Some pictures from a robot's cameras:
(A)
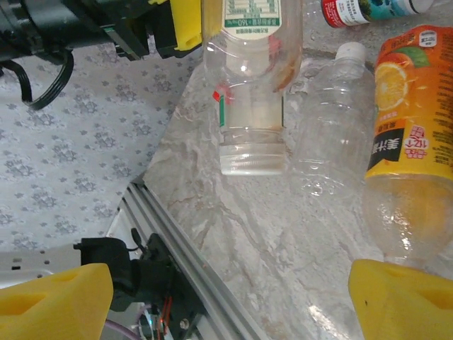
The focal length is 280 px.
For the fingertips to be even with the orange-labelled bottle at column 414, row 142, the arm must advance 11.5 cm.
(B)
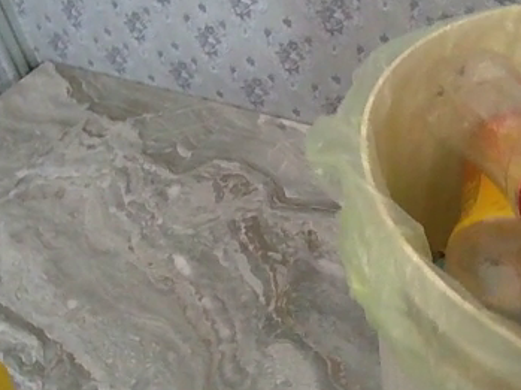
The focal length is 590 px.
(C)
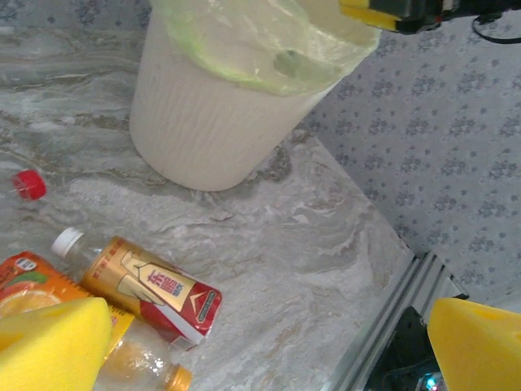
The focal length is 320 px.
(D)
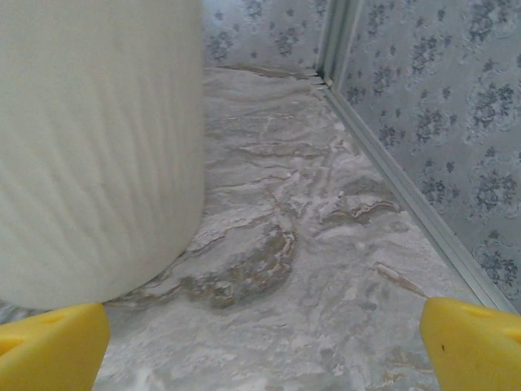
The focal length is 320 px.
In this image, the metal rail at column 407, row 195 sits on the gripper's right.
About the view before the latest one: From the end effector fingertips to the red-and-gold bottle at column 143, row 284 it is 26.4 cm.
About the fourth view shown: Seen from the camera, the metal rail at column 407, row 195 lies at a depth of 39.4 cm.
